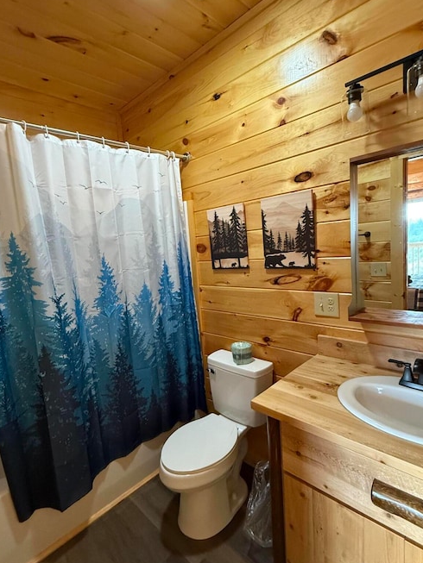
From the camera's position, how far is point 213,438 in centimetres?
151

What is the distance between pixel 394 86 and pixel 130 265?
142cm

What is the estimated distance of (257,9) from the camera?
1435mm

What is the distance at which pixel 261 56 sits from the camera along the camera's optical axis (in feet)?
4.81

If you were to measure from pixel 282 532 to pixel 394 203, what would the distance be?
134cm

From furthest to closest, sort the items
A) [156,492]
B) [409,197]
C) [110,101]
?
[110,101] > [156,492] > [409,197]

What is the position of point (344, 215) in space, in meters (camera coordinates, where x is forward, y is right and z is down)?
(1.32, 0.58, -0.29)

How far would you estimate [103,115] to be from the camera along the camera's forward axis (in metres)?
2.20

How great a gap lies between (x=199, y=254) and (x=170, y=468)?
3.94 feet

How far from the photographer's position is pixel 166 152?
183cm

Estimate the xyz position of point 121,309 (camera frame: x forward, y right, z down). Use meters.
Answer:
(1.66, -0.52, 0.16)

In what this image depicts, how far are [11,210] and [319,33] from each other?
5.06 feet

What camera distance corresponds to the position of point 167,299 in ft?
6.08

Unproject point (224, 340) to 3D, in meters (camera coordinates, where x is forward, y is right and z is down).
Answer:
(1.90, 0.08, 0.38)

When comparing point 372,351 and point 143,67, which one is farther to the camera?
point 143,67

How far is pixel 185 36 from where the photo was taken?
5.21 ft

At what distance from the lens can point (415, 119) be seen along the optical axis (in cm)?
112

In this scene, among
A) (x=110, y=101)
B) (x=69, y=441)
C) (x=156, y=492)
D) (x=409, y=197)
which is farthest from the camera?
(x=110, y=101)

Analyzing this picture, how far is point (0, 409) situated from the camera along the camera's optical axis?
4.07 ft

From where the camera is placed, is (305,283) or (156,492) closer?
(305,283)

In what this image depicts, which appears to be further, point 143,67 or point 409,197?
point 143,67

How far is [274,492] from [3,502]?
47.1 inches

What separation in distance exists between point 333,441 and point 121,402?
3.92 ft
